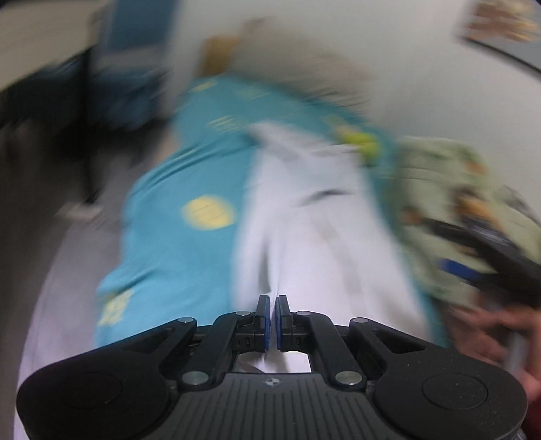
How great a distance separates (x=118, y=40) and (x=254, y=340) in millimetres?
1446

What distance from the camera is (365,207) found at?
559 mm

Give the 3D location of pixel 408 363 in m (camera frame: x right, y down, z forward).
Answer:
(0.039, 0.040, 0.058)

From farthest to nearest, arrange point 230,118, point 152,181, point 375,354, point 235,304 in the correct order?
point 230,118
point 152,181
point 235,304
point 375,354

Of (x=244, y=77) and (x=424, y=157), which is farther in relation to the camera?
(x=244, y=77)

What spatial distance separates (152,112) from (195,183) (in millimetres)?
737

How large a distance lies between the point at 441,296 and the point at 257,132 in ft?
1.733

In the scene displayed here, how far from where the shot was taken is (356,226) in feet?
1.609

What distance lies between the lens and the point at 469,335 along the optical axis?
331 mm

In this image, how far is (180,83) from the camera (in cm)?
120.2

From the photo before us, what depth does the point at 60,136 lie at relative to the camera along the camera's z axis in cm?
86.5

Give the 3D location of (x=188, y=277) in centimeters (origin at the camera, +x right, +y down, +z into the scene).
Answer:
(-10.3, 7.1, 31.1)

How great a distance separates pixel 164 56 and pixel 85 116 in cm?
68.4

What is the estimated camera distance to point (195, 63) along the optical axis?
114.0 centimetres

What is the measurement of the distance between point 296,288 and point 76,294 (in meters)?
0.652

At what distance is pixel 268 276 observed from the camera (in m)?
0.341

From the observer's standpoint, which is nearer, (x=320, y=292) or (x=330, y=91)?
(x=320, y=292)

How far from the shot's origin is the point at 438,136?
104.3 centimetres

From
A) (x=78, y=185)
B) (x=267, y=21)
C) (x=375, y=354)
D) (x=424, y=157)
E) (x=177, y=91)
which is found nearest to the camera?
(x=375, y=354)

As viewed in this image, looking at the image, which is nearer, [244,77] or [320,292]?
[320,292]

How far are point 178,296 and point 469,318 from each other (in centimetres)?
46.9

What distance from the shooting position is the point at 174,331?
83 millimetres

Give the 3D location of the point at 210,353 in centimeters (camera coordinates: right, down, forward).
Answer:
(-1.8, 3.9, 6.9)
